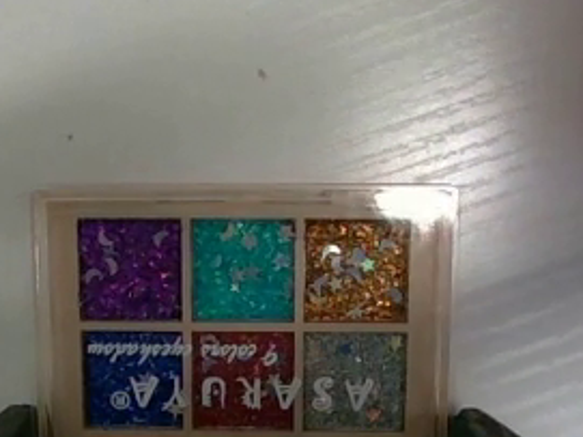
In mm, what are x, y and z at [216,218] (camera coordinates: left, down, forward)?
(13, 0, 141)

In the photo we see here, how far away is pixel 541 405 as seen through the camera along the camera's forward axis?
0.486 ft

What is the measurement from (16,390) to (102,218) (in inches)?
1.39

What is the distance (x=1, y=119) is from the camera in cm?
14.6

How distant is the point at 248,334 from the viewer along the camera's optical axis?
0.461 feet

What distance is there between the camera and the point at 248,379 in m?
0.14

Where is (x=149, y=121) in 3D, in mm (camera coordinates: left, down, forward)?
(24, -16, 146)

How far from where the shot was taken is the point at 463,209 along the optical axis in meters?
0.15

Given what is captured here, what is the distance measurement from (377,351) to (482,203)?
0.03 m

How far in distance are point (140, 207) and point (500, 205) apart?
2.40 inches

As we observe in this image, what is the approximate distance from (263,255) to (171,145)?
2.5 cm

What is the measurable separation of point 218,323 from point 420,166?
43mm

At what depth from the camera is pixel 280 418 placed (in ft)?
0.46

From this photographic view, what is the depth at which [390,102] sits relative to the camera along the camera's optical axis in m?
0.15

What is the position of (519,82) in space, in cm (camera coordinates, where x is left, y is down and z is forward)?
(-3.8, -2.2, 14.6)

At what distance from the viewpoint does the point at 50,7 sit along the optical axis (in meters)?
0.14

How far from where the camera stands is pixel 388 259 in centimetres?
14.2

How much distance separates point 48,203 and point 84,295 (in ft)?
0.06
